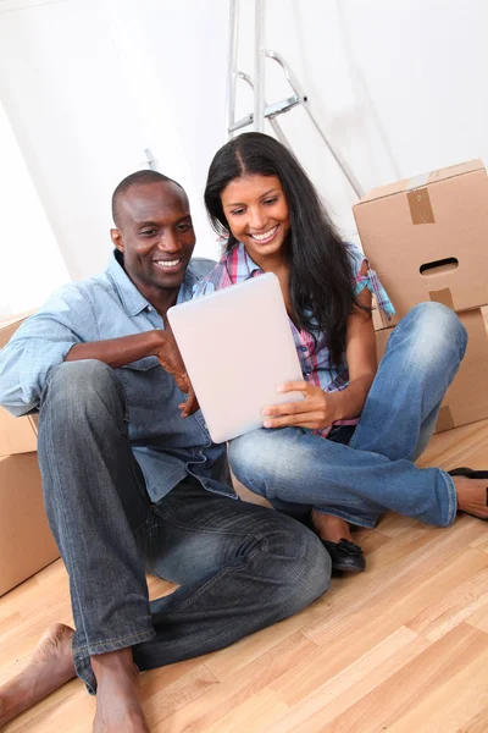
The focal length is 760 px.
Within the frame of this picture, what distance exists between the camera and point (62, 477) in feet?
3.36

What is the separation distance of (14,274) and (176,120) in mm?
992

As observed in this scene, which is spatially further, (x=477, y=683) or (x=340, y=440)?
(x=340, y=440)

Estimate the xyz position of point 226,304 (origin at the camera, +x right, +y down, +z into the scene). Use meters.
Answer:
(-0.02, -0.09, 1.08)

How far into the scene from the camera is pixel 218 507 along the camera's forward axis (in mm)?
1283

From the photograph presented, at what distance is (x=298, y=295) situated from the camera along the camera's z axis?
1375 mm

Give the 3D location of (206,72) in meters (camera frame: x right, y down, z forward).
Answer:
(-0.16, -1.24, 3.21)

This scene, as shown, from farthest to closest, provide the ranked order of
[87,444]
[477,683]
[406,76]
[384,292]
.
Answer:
[406,76] → [384,292] → [87,444] → [477,683]

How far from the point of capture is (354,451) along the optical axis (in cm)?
121

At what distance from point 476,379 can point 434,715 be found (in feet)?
2.84

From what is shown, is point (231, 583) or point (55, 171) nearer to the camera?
point (231, 583)

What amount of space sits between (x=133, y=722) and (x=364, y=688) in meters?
0.29

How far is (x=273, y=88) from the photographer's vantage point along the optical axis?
3006 mm

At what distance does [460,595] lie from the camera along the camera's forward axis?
1.05 m

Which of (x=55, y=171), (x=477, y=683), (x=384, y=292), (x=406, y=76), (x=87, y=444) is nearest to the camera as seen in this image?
(x=477, y=683)

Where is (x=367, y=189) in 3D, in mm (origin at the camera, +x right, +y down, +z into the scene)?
(464, -661, 2855)

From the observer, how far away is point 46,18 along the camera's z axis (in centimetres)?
328

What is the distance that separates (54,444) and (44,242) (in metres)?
2.43

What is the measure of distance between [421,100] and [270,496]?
182 centimetres

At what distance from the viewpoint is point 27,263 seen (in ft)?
10.8

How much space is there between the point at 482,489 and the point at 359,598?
0.27m

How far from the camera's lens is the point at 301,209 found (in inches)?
53.1

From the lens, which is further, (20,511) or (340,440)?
(20,511)
